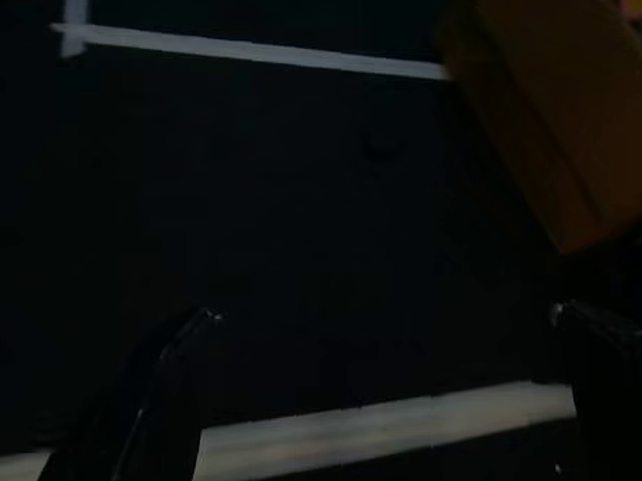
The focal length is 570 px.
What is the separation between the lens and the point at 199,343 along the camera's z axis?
10.3 centimetres

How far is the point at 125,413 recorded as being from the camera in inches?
2.96

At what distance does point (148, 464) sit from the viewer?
7.0 cm

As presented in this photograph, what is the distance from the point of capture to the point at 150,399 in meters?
0.076

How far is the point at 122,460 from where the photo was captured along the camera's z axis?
0.069m

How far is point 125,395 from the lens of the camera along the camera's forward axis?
77mm
